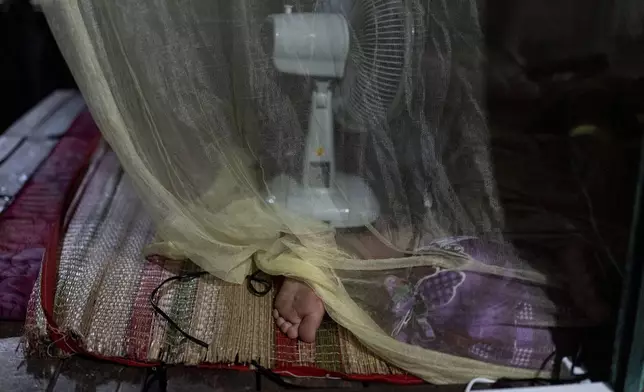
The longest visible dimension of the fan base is 0.8ft.
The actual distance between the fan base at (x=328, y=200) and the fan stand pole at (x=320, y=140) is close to 0.5ft.
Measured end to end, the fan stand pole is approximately 0.7ft.
